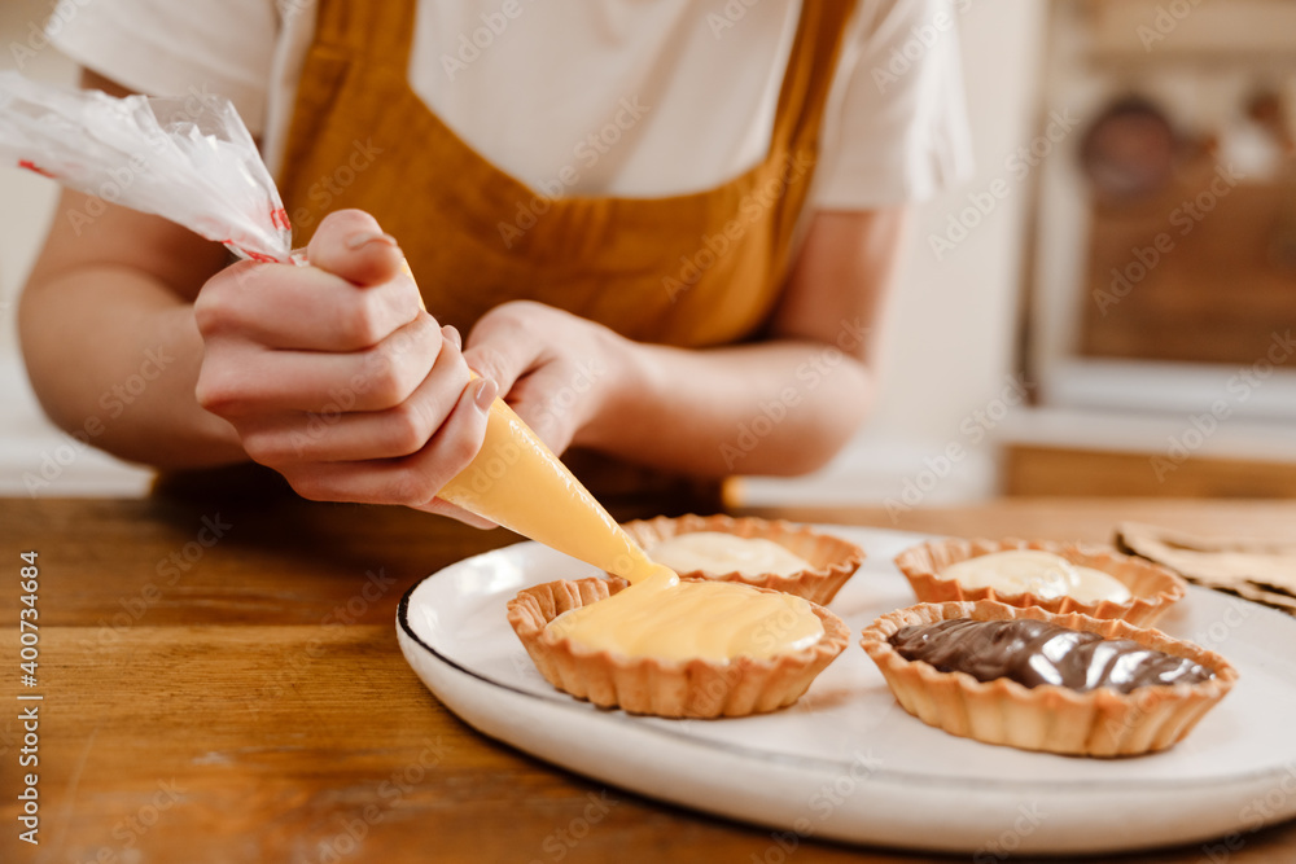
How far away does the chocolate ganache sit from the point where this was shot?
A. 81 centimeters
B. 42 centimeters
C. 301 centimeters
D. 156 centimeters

B.

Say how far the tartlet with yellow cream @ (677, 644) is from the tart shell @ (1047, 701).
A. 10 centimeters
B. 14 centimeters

A.

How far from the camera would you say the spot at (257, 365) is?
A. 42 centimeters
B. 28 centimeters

A.

